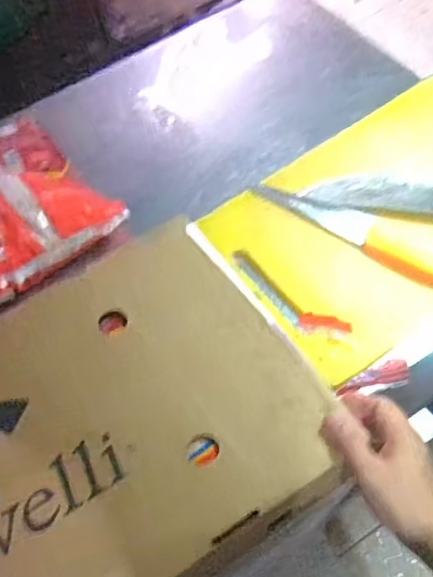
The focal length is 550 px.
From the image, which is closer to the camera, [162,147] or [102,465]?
[102,465]

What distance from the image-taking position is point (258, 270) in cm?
72.9

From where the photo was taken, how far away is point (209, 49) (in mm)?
1083

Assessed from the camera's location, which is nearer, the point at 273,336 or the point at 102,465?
the point at 102,465

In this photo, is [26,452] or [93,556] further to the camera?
[26,452]

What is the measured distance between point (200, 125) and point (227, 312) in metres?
0.516

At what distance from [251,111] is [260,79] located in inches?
3.09

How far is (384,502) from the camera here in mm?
411

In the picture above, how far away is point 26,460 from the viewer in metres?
0.492

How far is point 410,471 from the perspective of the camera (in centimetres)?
42.5

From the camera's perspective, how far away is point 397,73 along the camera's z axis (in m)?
0.949

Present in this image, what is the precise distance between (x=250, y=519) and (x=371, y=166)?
0.534 meters

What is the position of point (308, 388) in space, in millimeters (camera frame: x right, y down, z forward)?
(84, 91, 490)

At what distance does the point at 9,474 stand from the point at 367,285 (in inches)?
17.34

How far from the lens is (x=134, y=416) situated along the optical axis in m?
0.506

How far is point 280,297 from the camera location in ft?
2.288

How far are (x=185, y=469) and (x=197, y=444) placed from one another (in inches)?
0.97

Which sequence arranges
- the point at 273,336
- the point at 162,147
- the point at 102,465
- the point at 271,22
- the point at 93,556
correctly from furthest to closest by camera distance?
the point at 271,22
the point at 162,147
the point at 273,336
the point at 102,465
the point at 93,556

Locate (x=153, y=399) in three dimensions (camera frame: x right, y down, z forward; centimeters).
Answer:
(-5.7, 10.6, 51.5)

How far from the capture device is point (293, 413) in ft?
1.585

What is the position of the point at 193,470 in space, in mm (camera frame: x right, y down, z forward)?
(-21, 162, 474)

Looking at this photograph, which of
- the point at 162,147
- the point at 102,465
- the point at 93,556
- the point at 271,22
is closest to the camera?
the point at 93,556

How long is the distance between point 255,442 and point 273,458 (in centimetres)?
2.1
